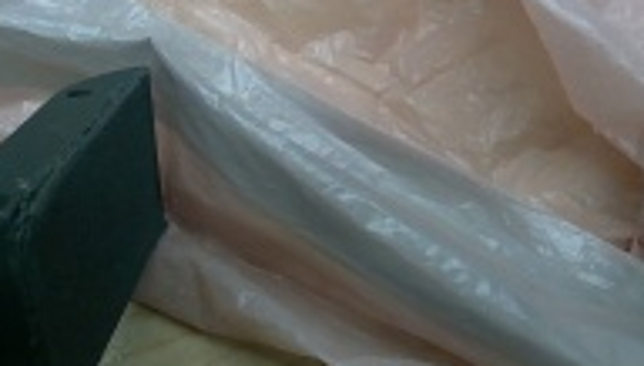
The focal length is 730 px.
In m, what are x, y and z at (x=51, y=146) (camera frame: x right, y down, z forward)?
(-0.027, -0.004, 0.075)

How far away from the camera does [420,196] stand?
8.2cm

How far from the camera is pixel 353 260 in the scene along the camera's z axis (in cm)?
8.2

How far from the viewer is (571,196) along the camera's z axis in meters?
0.096

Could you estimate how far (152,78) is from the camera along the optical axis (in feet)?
0.299

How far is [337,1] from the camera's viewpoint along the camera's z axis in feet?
0.350

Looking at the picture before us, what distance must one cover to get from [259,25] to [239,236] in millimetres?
35

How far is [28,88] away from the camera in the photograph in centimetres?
9.7

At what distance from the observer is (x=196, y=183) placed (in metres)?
0.093

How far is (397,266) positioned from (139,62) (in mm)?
41

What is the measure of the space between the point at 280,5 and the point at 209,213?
3.5 cm

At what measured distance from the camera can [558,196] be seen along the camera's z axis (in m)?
0.096

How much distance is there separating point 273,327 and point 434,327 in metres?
0.019

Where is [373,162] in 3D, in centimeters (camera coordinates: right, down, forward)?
(0.6, -0.2, 8.3)

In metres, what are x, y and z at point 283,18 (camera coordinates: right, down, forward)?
(-0.006, -0.025, 0.107)

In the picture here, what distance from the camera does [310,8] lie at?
107 millimetres

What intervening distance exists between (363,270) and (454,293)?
10 millimetres
